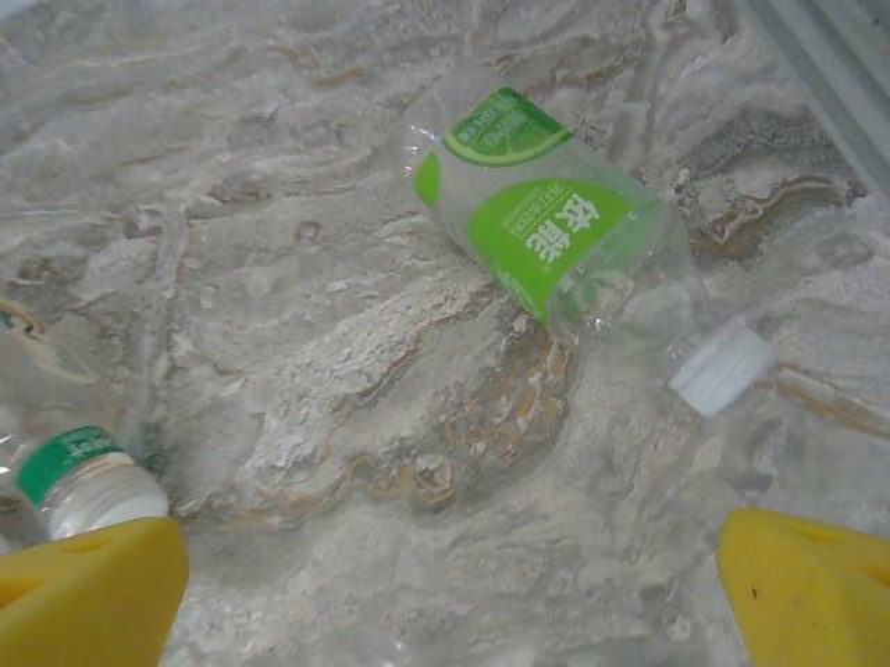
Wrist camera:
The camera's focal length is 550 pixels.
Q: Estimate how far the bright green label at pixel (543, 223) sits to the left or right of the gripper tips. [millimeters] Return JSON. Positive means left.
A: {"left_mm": -32}
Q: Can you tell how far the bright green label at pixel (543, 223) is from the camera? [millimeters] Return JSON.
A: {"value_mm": 186}
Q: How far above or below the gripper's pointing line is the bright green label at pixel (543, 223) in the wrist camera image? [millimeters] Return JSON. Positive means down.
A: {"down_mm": -27}
